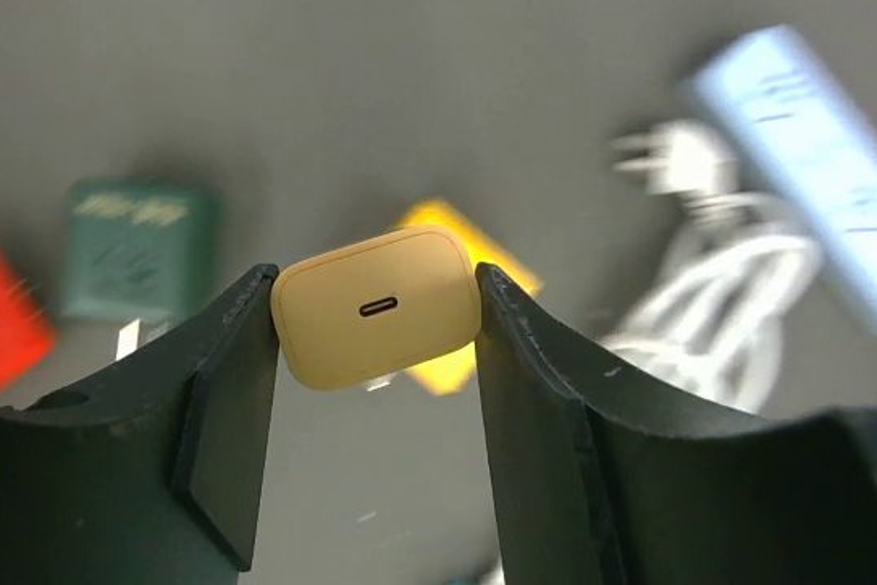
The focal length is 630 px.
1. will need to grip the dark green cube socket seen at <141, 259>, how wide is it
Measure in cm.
Probably around 6 cm.
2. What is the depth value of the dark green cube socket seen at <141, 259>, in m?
0.26 m or so.
